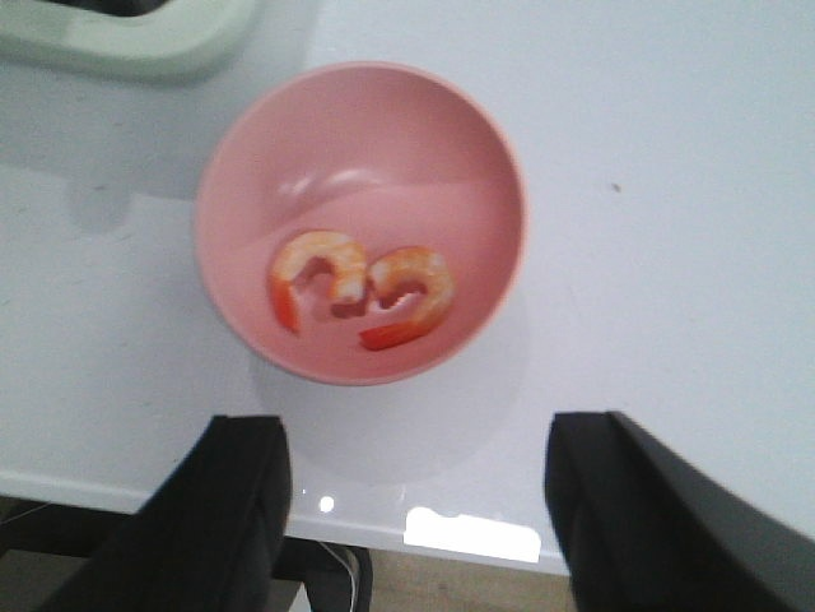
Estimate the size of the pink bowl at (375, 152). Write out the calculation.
Actual span ≈ 13.8 cm
Opposite edges: (244, 340), (477, 106)
Span in the image = √((477 - 244)² + (340 - 106)²) = 330 px
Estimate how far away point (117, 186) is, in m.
0.313
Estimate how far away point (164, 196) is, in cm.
31.4
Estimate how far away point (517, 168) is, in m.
0.265
